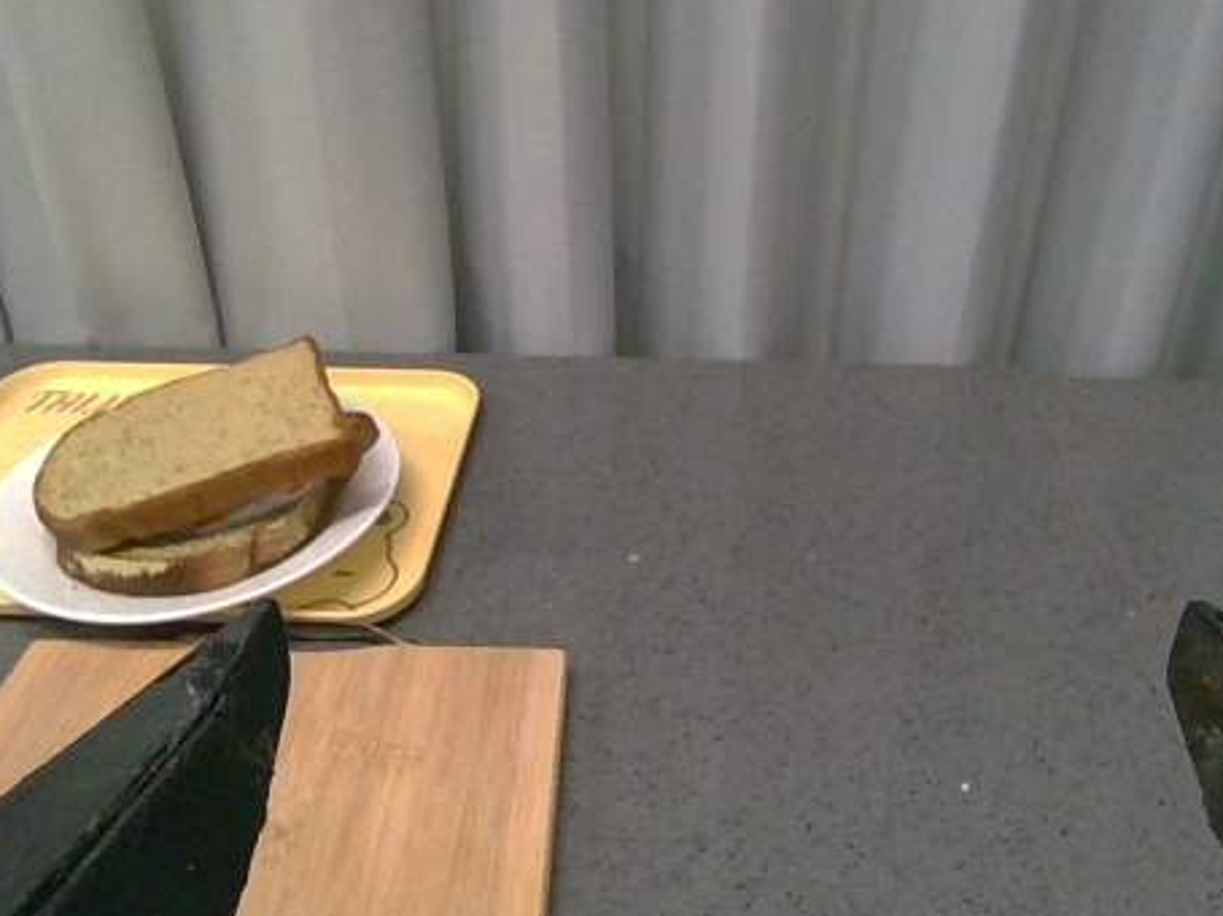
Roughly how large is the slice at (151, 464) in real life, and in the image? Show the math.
True size ≈ 14.4 cm
Endpoints: (36, 503), (338, 403)
Size in pixels = sqrt((338 - 36)^2 + (503 - 403)^2) = 318 px
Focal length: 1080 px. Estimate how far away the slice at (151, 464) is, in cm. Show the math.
Depth = focal length * true size / size in pixels = 1080 * 14.4 / 318 = 48.9 cm
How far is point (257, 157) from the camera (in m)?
0.68
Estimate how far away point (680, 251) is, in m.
0.73
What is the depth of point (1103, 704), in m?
0.46
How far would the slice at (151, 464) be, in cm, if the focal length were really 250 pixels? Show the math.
Depth = focal length * true size / size in pixels = 250 * 14.4 / 318 = 11.3 cm
